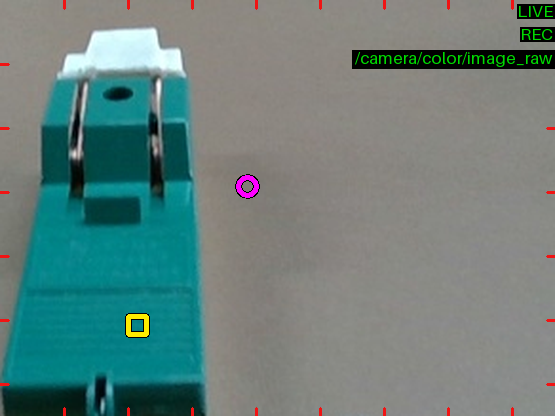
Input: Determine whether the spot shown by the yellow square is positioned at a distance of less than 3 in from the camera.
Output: nope
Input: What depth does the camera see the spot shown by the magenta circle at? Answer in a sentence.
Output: The camera sees the spot shown by the magenta circle at a depth of 10.2 in.
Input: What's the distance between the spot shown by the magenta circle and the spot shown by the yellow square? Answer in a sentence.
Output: The Euclidean distance from the spot shown by the magenta circle to the spot shown by the yellow square measures 4.1 in.
